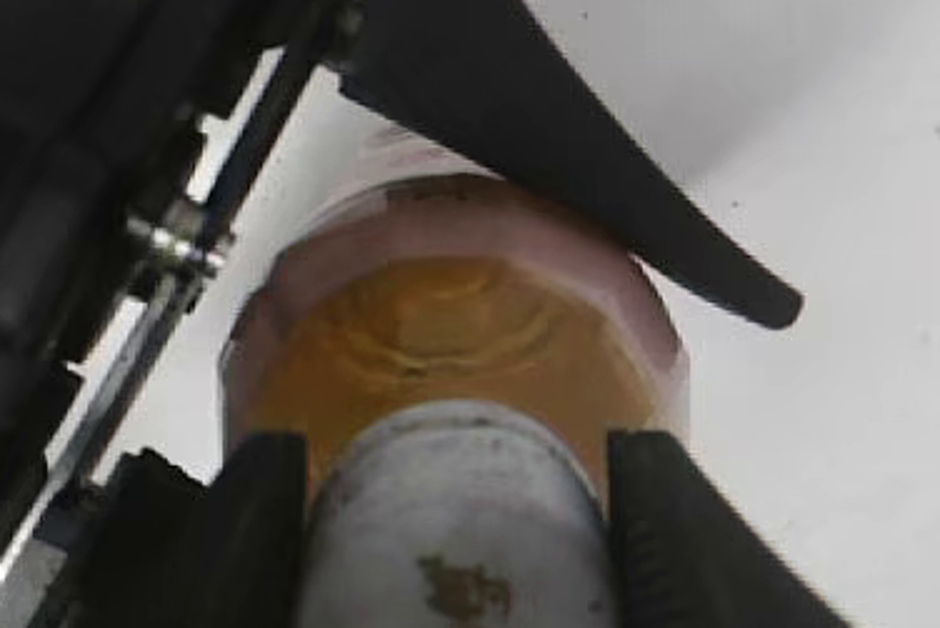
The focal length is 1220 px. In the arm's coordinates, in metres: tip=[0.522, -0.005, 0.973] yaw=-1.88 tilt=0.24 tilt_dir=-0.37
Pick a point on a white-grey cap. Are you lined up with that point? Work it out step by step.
White-grey cap: at (456, 596)
Going straight down, the gripper lands at: (461, 531)
Error right in the picture ~ -0.002 m
Error up in the picture ~ 0.003 m
Picture right, in the arm's axes = (cos(yaw), sin(yaw)) = (cos(-1.88), sin(-1.88)) = (-0.304, -0.953)
Picture up, in the arm's axes = (-sin(yaw), cos(yaw)) = (0.953, -0.304)
Move = error right * picture right + error up * picture up = -0.002 * (-0.304, -0.953) + 0.003 * (0.953, -0.304) = (0.003, 0.001) m
New position = tip + move = (0.522, -0.005) + (0.003, 0.001) = (0.525, -0.004) m
Distance to move = sqrt(0.003**2 + 0.001**2) = 0.003 m
Lined up (within 0.02 m)? 0.003 < 0.02, so yes
